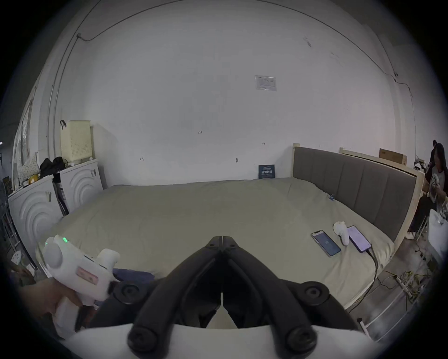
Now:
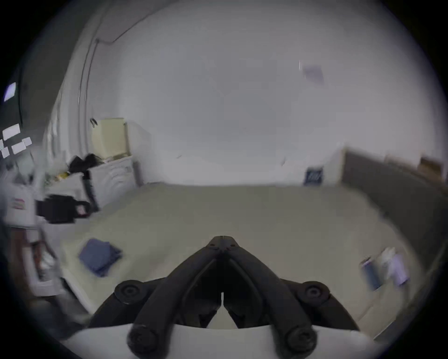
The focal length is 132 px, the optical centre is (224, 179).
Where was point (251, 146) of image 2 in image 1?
[207, 146]
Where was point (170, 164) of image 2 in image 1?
[133, 165]
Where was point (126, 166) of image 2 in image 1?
[93, 170]
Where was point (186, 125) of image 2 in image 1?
[148, 128]
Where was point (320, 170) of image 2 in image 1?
[273, 165]
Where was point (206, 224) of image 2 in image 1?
[167, 214]
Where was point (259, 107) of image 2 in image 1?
[214, 110]
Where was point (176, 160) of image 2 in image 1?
[139, 162]
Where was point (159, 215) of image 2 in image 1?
[125, 211]
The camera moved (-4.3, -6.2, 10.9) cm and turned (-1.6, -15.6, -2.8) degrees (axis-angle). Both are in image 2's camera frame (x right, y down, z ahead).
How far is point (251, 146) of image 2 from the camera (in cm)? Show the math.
Match in image 1: (207, 146)
Lens distortion: small
Without the rotation = (207, 146) rotated by (1.6, 15.6, 2.8) degrees = (245, 142)
Shift in x = 245 − 251 = -6 px, too small to triangulate
Depth by eye ≈ 108.9 cm
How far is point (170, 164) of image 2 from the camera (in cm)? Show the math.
Match in image 1: (133, 165)
Lens distortion: too large to triangulate
Depth by eye ≈ 130.2 cm
